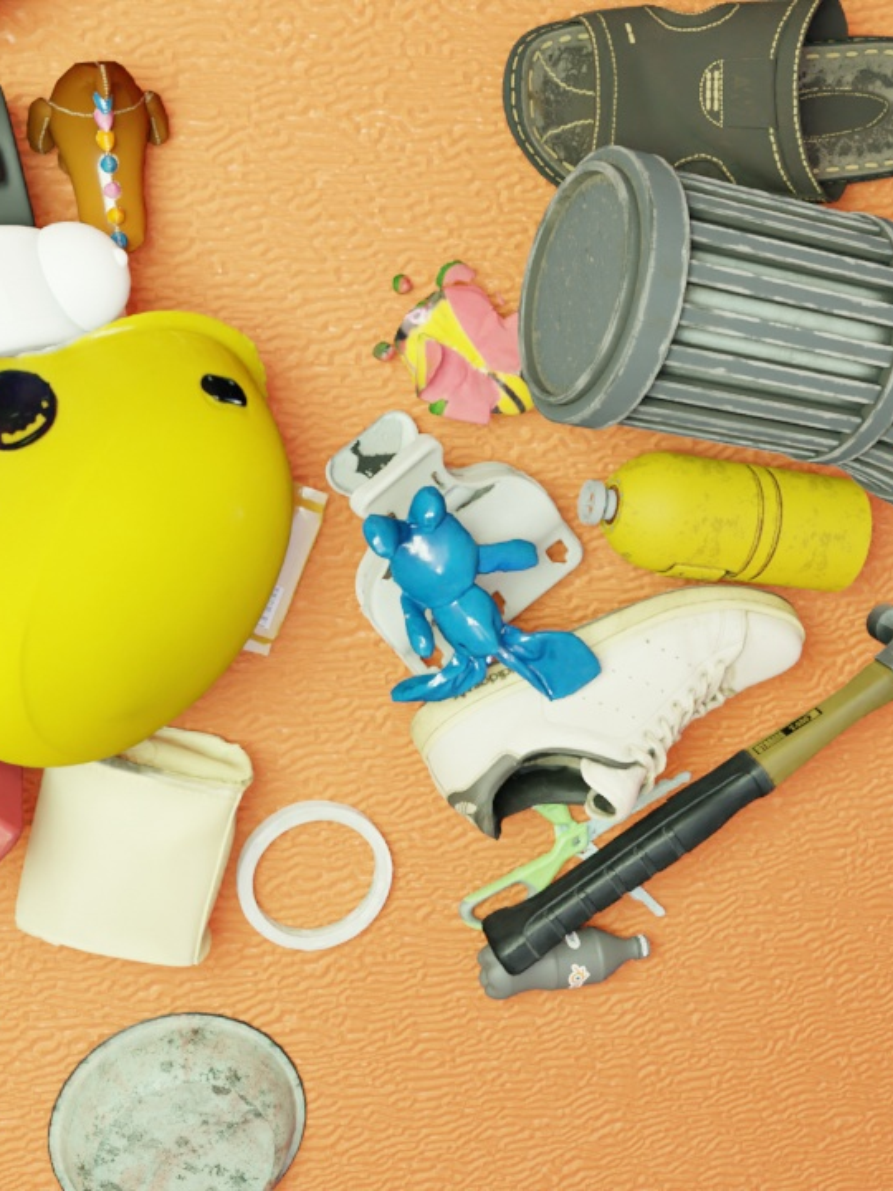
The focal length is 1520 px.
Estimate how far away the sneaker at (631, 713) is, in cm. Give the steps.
Opposite edges: (445, 797), (803, 628)
Physical size across the view: about 22.8 cm
Apparent size = sqrt((803 - 445)^2 + (797 - 628)^2) = 396 px
Depth = focal length * physical size / apparent size = 1520 * 22.8 / 396 = 87.5 cm
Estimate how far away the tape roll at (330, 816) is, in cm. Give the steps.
Opposite edges: (235, 874), (393, 874)
Physical size across the view: about 9.5 cm
Apparent size = 393 - 235 = 158 px
Depth = focal length * physical size / apparent size = 1520 * 9.5 / 158 = 91.4 cm
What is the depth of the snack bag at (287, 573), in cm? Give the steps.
Opposite edges: (315, 489), (259, 654)
Physical size across the view: about 9.8 cm
Apparent size = sqrt((315 - 259)^2 + (654 - 489)^2) = 174 px
Depth = focal length * physical size / apparent size = 1520 * 9.8 / 174 = 85.6 cm
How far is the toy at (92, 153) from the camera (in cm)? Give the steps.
Opposite edges: (118, 63), (118, 244)
Physical size across the view: about 8.8 cm
Apparent size = 244 - 63 = 181 px
Depth = focal length * physical size / apparent size = 1520 * 8.8 / 181 = 73.9 cm
